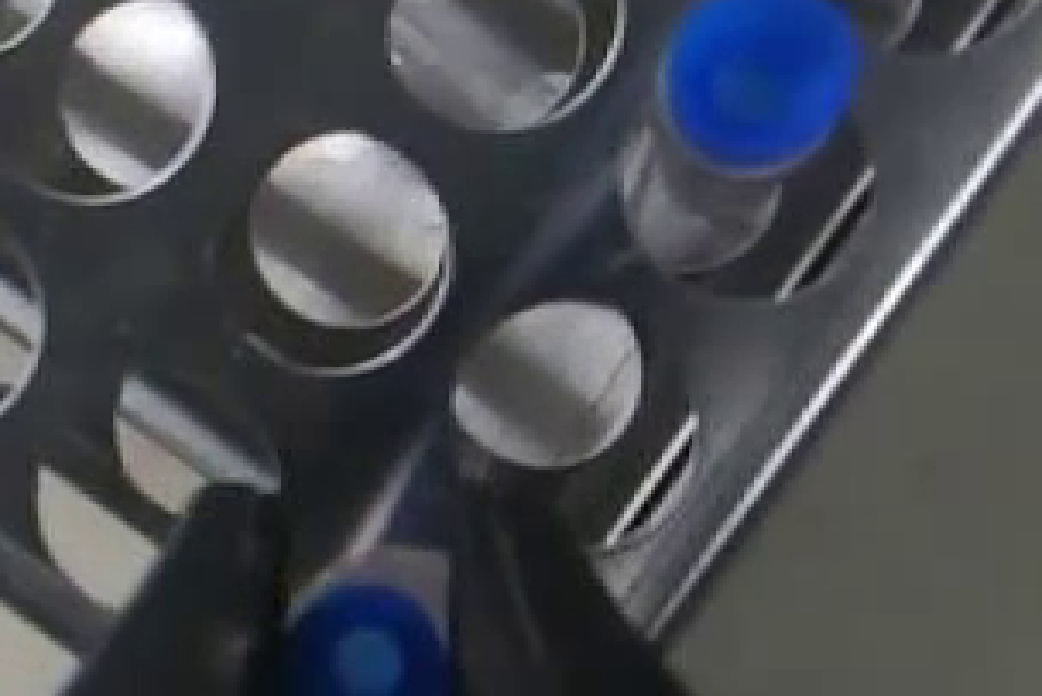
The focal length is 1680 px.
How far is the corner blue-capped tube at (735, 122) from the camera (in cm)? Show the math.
Physical span ≈ 1.1 cm
Edge pixels: (662, 69), (798, 169)
Span in pixels = √((798 - 662)² + (169 - 69)²) = 169 px
Distance from the camera = focal length · physical span / span in pixels = 1680 · 1.1 / 169 = 10.9 cm
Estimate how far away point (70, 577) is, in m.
0.15
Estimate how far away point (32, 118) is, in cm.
15.1
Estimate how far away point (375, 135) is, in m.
0.15
